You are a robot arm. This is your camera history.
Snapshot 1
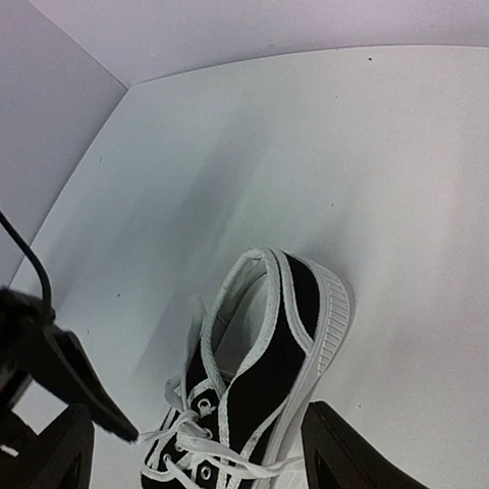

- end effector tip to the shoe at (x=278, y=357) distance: 0.097m
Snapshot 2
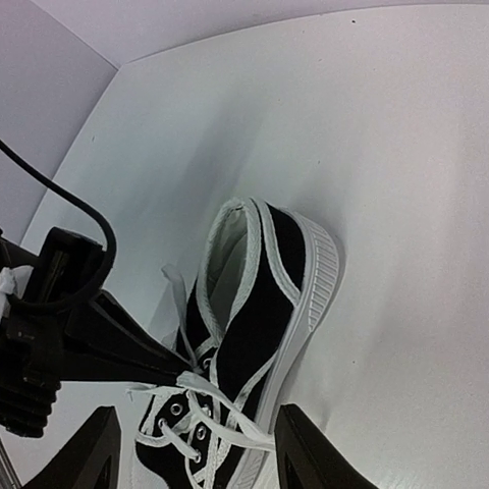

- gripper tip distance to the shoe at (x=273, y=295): 0.100m
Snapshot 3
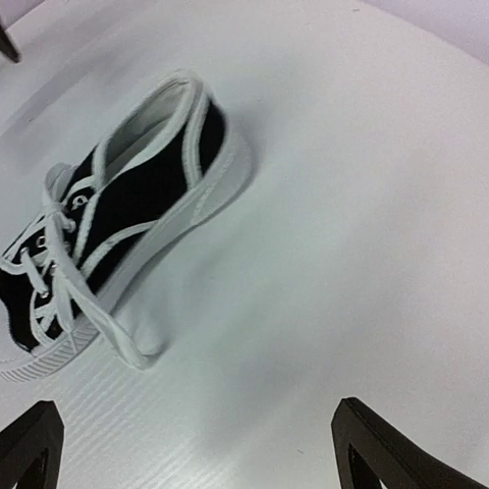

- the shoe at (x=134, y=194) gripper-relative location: Left 0.033m; up 0.030m; forward 0.120m
